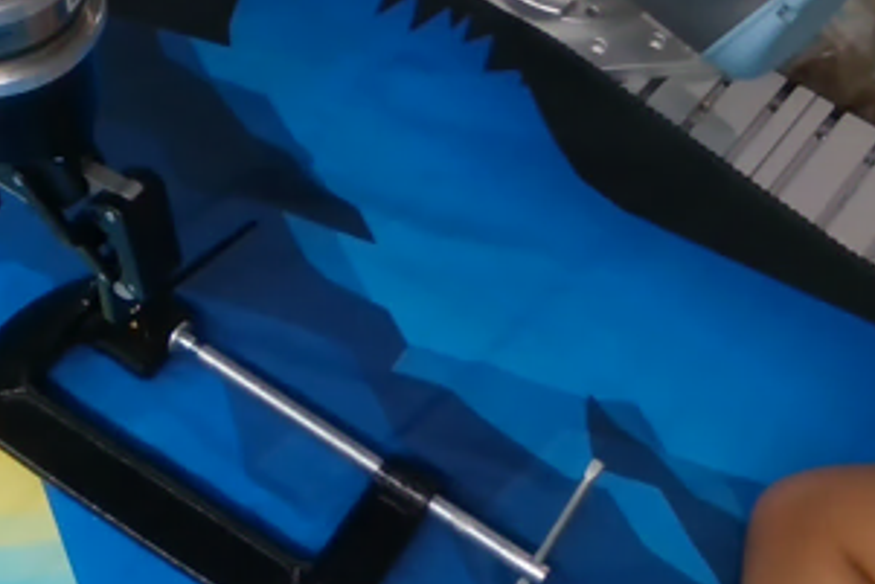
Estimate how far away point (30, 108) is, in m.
0.502
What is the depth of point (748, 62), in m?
0.876
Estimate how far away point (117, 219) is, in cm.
53.3
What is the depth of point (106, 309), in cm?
61.1
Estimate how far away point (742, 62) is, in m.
0.878
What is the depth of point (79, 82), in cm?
51.5
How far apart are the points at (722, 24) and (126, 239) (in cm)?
50.9
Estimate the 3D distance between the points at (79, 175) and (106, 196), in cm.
1.4
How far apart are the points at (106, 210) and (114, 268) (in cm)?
5.1
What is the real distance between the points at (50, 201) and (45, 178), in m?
0.012
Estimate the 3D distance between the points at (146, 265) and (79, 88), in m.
0.087
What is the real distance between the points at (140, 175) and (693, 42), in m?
0.516
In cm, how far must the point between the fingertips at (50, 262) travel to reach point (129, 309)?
5.9
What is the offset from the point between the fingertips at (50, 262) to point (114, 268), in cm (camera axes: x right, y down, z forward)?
3.9, 0.8, -6.1
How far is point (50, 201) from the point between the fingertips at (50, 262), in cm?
8.5
